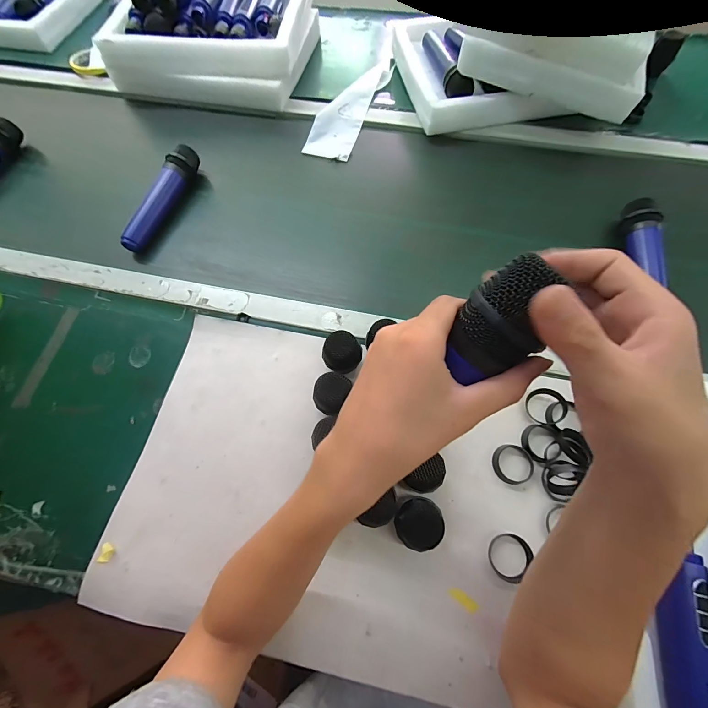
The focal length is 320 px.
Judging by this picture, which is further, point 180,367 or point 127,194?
point 127,194

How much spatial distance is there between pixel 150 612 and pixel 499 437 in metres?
0.426

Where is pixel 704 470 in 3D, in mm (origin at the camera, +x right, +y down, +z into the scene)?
(169, 56, 156)

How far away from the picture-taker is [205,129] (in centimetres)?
63.3

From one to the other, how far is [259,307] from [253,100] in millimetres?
437

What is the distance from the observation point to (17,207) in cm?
59.9

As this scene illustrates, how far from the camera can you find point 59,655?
0.685m

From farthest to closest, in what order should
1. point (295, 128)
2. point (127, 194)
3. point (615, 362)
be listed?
point (127, 194) → point (295, 128) → point (615, 362)

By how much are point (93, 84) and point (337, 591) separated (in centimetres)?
102.2

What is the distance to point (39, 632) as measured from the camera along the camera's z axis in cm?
66.9

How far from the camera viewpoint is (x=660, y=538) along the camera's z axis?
0.171 meters

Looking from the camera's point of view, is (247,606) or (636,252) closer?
(247,606)

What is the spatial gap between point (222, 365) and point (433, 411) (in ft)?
1.094

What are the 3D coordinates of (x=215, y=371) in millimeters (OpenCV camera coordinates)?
(-181, 22, 425)

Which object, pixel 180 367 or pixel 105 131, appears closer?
pixel 180 367

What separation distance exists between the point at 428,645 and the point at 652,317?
1.162 feet

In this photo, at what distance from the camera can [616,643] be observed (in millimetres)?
201

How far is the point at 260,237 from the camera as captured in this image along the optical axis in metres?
0.550

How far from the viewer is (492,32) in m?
0.509

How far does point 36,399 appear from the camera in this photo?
16.55 inches

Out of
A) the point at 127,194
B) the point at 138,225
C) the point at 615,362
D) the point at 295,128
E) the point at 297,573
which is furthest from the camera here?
the point at 127,194

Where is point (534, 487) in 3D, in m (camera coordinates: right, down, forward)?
(0.205, 0.152, 0.368)

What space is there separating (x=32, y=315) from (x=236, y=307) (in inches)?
11.69
